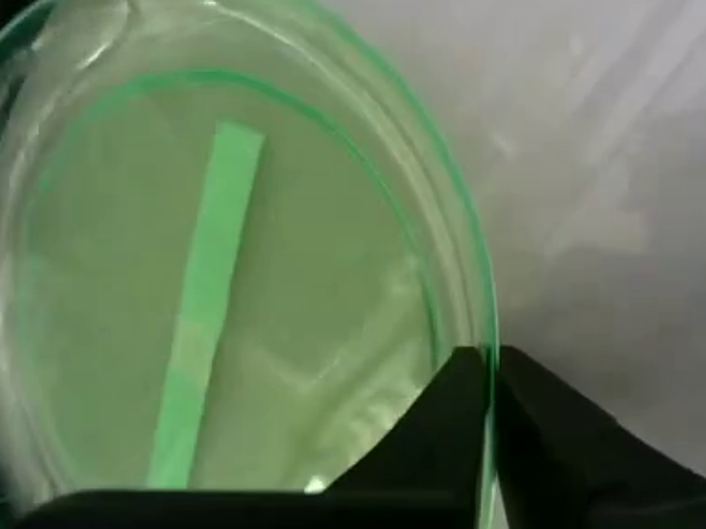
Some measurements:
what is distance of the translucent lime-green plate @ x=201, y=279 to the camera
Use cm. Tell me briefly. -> I'd estimate 14.5 cm.
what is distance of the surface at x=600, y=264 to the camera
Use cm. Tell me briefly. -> I'd estimate 9.8 cm.
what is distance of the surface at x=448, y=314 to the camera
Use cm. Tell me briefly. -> I'd estimate 11.4 cm.
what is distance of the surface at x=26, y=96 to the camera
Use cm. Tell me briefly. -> I'd estimate 16.7 cm.
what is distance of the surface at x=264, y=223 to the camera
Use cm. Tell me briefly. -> I'd estimate 13.4 cm.
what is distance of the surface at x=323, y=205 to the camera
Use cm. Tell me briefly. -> I'd estimate 12.6 cm.
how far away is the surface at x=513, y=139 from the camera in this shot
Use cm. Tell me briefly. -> I'd say 10.3 cm.
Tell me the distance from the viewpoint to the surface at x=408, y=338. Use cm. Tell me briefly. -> Close to 11.9 cm.
